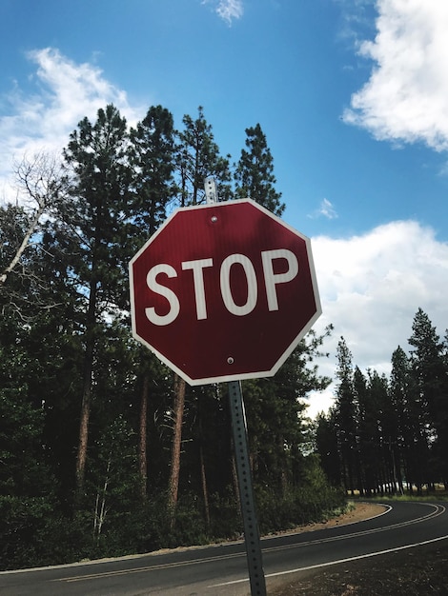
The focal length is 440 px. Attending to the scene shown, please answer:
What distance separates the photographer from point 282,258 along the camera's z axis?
1.82 meters

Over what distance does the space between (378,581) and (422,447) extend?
55.7m

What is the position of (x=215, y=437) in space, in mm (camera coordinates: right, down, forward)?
(-683, 11770, 36938)

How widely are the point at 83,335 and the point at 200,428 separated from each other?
59.8ft

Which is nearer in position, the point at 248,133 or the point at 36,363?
the point at 36,363

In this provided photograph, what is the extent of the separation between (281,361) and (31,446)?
19621 mm

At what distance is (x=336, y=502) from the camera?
2864cm

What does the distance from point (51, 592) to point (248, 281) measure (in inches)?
390

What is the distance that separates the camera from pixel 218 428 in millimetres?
37438

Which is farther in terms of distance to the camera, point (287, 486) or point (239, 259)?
point (287, 486)

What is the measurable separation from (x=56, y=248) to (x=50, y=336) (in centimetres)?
409

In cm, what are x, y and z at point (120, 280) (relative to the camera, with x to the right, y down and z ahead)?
(-456, -78, 1933)

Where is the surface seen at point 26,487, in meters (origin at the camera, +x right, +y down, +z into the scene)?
(-7.68, 7.38, 17.02)

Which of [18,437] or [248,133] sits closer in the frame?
[18,437]

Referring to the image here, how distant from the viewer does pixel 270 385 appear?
28672 mm

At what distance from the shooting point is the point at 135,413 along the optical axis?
3002 cm

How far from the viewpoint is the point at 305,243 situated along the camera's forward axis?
1.84 meters

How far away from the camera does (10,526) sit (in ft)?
50.4

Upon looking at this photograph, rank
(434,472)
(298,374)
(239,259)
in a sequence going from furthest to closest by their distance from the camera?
(434,472), (298,374), (239,259)

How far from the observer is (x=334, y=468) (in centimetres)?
7912

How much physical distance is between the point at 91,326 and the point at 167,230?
1858cm

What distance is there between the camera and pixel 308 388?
95.9 feet

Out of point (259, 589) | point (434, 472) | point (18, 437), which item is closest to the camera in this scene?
point (259, 589)
